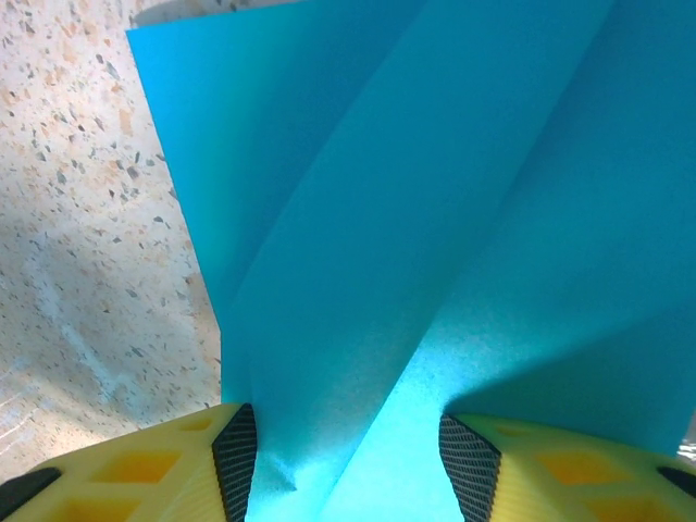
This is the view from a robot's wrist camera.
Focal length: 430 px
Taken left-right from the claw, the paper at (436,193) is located 1.2 cm to the right.
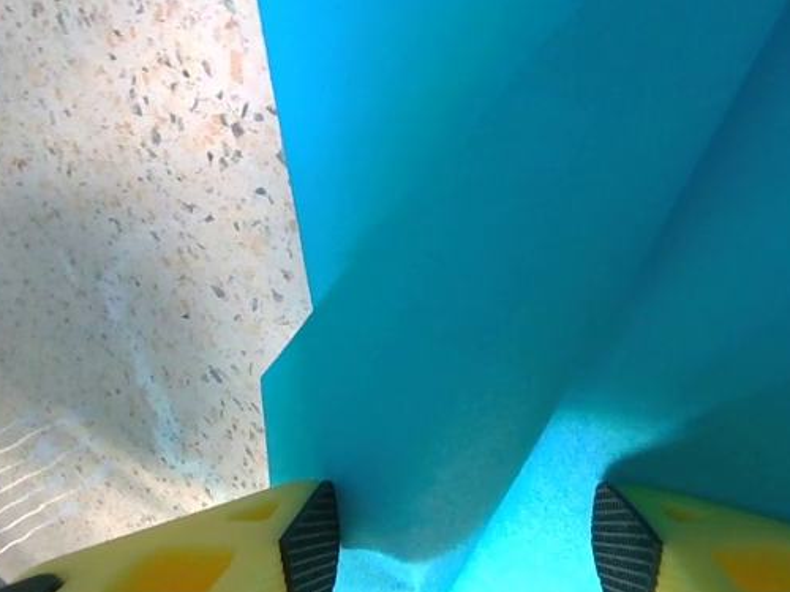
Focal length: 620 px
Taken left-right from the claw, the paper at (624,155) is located 1.7 cm to the right.
